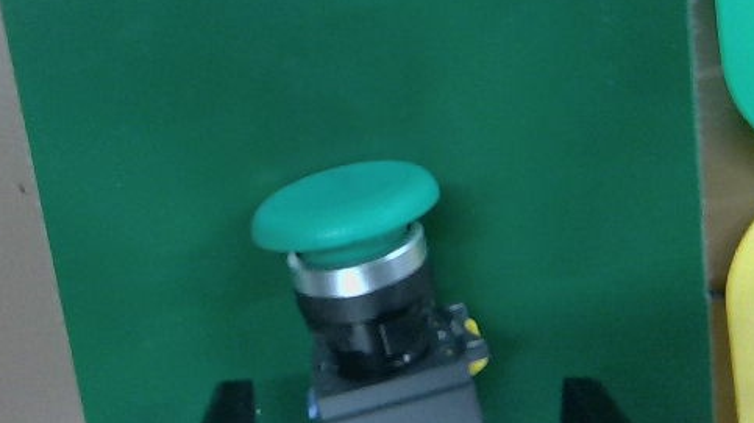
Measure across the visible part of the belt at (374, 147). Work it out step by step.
True size: about 14.7 cm
Edge pixels: (35, 164), (696, 132)
Size in pixels = sqrt((696 - 35)^2 + (164 - 132)^2) = 662 px
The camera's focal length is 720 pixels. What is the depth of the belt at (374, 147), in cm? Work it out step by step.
Depth = focal length * true size / size in pixels = 720 * 14.7 / 662 = 16.0 cm
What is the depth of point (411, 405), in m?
0.138
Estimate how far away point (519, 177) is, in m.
0.163
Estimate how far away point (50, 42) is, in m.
0.151
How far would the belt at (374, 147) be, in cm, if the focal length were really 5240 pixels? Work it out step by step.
Depth = focal length * true size / size in pixels = 5240 * 14.7 / 662 = 116.4 cm
